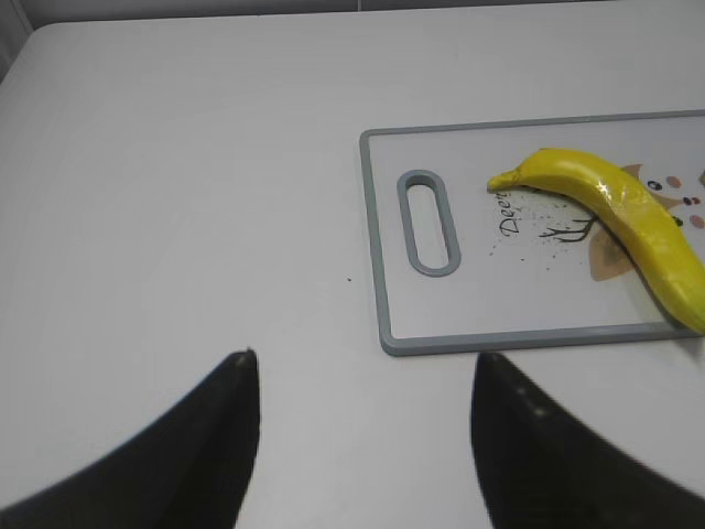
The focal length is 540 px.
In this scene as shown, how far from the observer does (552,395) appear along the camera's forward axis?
349 mm

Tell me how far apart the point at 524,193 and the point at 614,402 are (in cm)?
17.9

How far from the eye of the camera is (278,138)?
20.05 inches

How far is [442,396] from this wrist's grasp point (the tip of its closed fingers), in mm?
243

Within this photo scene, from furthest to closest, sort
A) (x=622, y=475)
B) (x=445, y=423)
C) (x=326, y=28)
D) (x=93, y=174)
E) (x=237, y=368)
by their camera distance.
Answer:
(x=326, y=28)
(x=93, y=174)
(x=445, y=423)
(x=237, y=368)
(x=622, y=475)

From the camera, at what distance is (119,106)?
1.796ft

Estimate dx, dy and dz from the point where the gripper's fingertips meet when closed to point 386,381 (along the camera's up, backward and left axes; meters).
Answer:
(-0.055, -0.235, -0.018)

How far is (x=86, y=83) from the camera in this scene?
0.57m

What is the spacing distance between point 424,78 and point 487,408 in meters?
0.50

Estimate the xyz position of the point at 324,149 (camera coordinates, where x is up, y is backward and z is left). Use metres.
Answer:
(0.091, -0.497, 0.028)

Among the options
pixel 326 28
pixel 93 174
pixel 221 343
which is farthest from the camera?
pixel 326 28

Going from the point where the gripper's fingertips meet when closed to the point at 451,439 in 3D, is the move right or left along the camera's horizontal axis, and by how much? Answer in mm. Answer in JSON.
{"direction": "right", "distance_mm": 56}

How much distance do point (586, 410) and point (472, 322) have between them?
0.09 metres

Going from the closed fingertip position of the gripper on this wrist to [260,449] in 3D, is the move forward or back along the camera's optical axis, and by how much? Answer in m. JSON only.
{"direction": "forward", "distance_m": 0.211}

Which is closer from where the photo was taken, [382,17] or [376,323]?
[376,323]

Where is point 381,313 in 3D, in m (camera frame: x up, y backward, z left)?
(-0.046, -0.383, -0.019)

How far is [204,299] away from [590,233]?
0.980 feet

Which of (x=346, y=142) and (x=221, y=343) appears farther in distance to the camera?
(x=346, y=142)

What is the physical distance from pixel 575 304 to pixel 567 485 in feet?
1.10

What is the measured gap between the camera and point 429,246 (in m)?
0.42

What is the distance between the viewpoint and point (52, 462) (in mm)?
330

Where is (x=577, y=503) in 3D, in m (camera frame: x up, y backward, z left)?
(-0.031, -0.067, -0.027)

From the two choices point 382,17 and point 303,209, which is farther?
point 382,17

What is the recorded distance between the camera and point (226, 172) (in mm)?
483

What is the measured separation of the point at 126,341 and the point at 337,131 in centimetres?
26.2

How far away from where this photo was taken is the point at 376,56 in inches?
23.05

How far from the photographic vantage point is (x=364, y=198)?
1.501 ft
